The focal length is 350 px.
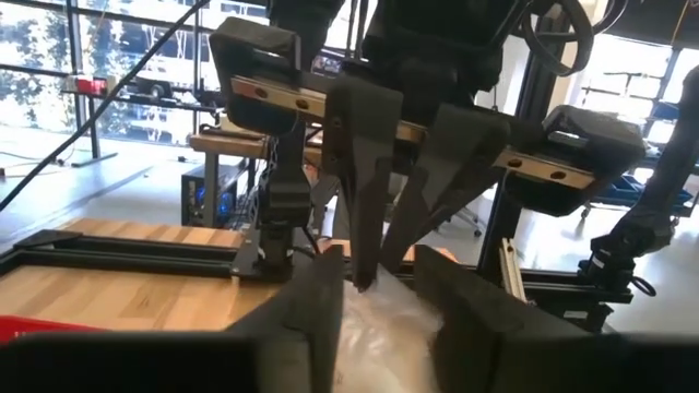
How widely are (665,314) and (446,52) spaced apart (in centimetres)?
301.8

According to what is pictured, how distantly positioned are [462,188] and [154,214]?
3.077m

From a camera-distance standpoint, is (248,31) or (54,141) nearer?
(248,31)

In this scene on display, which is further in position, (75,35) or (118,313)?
(75,35)

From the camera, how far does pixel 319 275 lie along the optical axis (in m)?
0.081

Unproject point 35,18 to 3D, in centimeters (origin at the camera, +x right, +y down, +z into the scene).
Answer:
(-325.5, -186.9, 360.7)

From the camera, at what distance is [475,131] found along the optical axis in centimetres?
13.6

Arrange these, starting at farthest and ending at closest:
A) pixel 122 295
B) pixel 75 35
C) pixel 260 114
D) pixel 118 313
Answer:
pixel 75 35 > pixel 122 295 > pixel 118 313 > pixel 260 114

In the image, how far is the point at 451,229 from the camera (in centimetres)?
326.0

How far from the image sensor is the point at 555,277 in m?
0.654

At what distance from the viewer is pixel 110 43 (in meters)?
3.725

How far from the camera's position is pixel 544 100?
0.517 meters

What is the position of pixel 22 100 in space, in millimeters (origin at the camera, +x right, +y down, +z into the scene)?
(-3560, -1065, 3781)

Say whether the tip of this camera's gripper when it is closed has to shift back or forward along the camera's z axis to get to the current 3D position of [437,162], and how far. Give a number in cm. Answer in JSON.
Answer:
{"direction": "forward", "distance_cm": 2.9}

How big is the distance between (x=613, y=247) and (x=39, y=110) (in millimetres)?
5143

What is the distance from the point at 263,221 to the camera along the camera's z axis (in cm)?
52.8

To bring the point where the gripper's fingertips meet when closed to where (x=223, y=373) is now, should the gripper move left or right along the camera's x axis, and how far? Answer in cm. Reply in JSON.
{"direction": "left", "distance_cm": 2.3}

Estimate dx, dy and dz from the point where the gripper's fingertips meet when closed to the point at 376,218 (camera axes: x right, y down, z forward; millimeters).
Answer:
(-1, -12, 19)

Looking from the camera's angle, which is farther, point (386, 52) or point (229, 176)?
point (229, 176)

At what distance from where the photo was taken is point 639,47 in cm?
387.5

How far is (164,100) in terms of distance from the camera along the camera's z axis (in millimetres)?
3582

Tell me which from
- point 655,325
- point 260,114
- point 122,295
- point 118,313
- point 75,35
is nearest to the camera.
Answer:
point 260,114

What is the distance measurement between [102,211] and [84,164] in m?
1.447

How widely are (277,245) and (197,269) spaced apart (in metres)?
0.130

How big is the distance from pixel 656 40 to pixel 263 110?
5.474 m

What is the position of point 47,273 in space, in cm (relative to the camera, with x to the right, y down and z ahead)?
(-43.4, 10.5, 49.8)

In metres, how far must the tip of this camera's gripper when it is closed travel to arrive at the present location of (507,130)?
0.074
